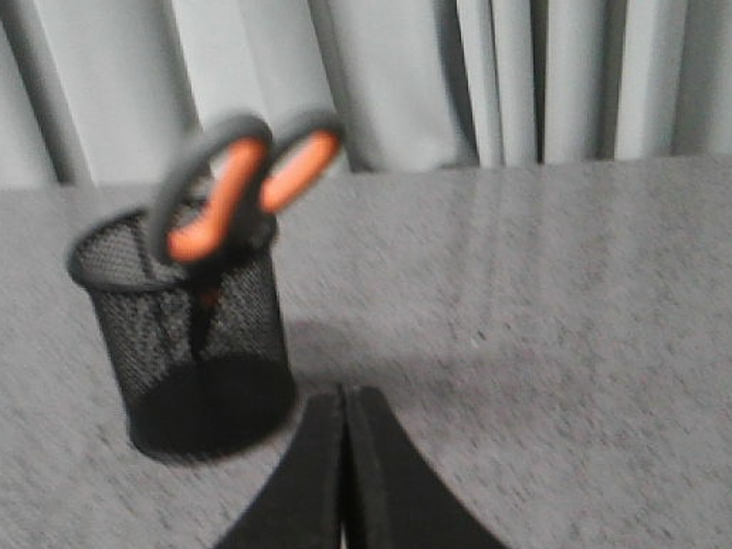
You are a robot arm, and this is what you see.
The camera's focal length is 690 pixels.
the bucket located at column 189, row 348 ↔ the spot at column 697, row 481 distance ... 20.7 cm
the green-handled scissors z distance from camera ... Can't see any green-handled scissors
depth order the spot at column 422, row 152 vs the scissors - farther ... The spot at column 422, row 152
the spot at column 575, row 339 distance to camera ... 36.6 cm
